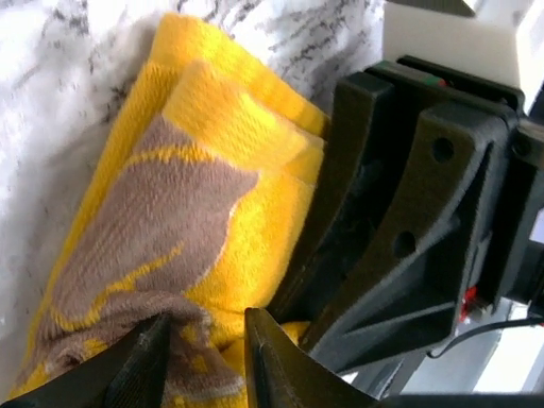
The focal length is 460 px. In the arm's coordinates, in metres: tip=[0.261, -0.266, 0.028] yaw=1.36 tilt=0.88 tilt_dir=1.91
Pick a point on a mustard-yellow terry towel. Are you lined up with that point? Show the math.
Mustard-yellow terry towel: pixel (187, 227)
Spot straight below the gripper: (200, 315)
Gap right in the picture: about -0.008 m
Gap up in the picture: about 0.034 m
Picture right, in the arm's axes = (cos(yaw), sin(yaw)) = (cos(1.36), sin(1.36)) = (0.209, 0.978)
Picture up, in the arm's axes = (-sin(yaw), cos(yaw)) = (-0.978, 0.209)
Move = gap right * picture right + gap up * picture up = -0.008 * (0.209, 0.978) + 0.034 * (-0.978, 0.209) = (-0.035, -0.001) m
Goal = tip + move = (0.261, -0.266) + (-0.035, -0.001) = (0.226, -0.267) m
Length of the move = sqrt((-0.035)^2 + (-0.001)^2) = 0.035 m
Lined up (within 0.02 m)? 0.035 >= 0.02, so no
